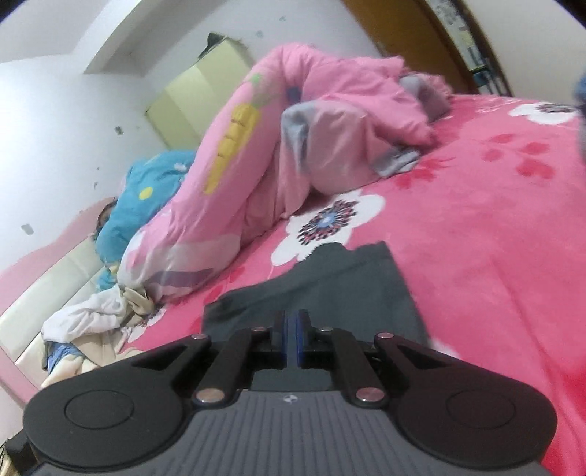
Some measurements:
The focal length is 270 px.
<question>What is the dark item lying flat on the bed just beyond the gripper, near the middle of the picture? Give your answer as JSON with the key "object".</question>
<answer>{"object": "dark grey cloth"}</answer>
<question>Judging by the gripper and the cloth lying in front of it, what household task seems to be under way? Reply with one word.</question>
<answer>Folding</answer>
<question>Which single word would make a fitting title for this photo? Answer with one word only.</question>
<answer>Laundry</answer>
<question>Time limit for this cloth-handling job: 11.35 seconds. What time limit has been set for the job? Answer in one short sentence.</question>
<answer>The time limit is 11.35 seconds.</answer>
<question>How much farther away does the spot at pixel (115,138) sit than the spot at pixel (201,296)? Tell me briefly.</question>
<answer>111.5 cm more distance.</answer>
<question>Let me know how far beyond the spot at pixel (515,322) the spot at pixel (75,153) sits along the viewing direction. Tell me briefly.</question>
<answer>118.8 cm farther.</answer>
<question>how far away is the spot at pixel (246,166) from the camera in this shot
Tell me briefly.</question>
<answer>About 55.6 cm.</answer>
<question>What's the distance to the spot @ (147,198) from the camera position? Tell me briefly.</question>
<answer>About 82.6 cm.</answer>
